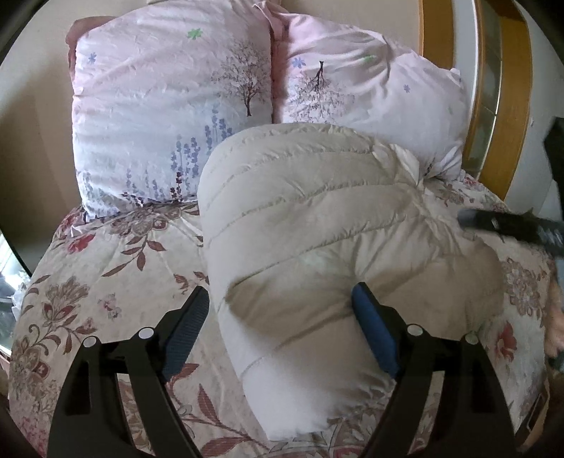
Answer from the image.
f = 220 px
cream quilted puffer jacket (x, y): (317,240)
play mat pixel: Not found
